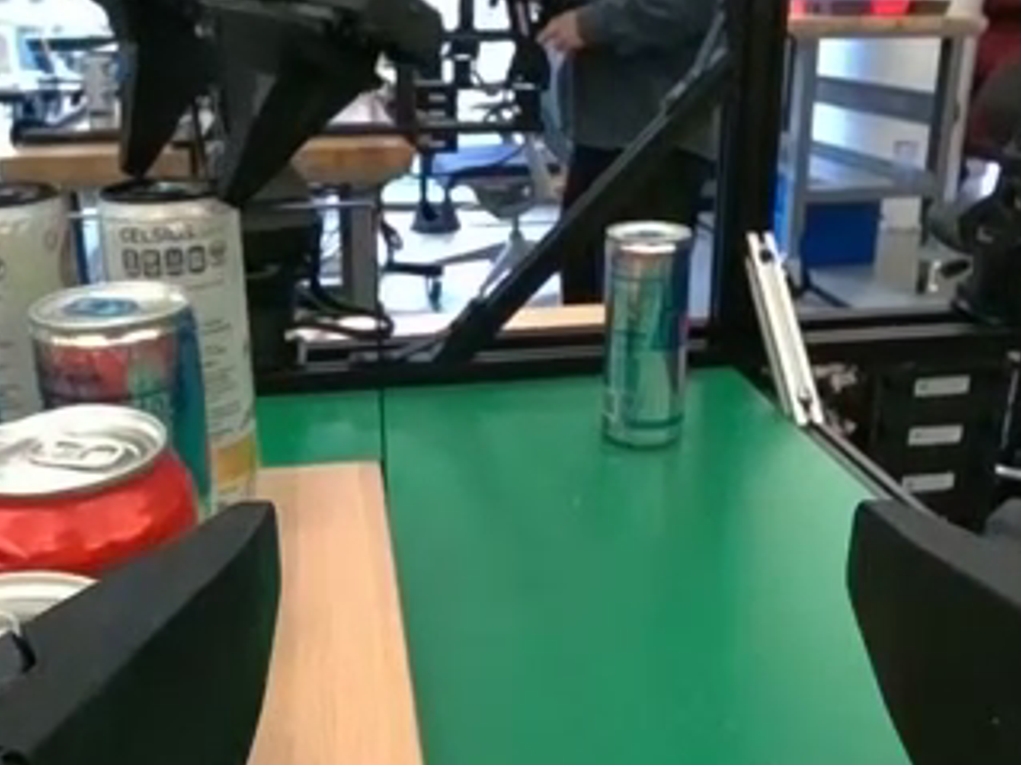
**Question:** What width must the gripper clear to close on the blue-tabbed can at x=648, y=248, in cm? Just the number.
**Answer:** 5.2

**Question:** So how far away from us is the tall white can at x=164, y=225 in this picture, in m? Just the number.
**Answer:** 0.411

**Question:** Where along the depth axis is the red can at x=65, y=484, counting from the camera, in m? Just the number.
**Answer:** 0.253

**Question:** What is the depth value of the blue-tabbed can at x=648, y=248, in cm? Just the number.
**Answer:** 65.3

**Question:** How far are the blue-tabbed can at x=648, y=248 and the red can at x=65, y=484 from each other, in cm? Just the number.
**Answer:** 46.4

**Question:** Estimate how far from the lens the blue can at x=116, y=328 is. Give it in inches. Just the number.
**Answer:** 13.2

